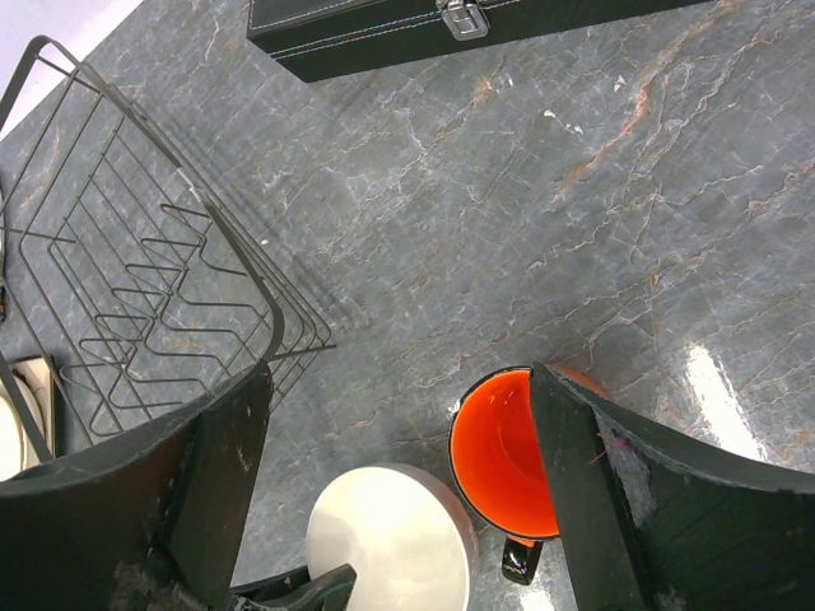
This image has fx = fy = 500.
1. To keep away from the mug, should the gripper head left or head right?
left
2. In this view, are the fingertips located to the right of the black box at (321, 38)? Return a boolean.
true
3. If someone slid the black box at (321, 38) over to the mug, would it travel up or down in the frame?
down
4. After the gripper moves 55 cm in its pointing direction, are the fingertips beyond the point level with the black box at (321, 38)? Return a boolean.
true
